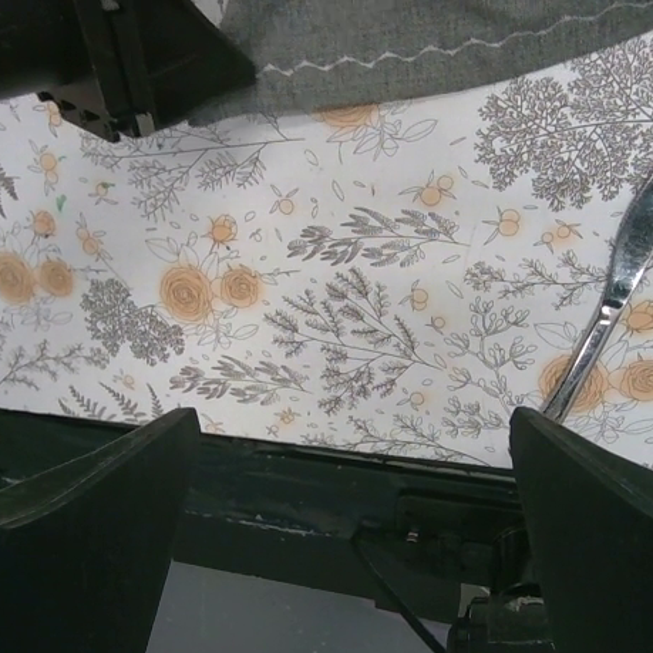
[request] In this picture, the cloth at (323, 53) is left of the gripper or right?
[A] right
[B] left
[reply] B
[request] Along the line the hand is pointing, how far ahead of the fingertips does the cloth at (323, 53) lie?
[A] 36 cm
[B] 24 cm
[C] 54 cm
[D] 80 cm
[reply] B
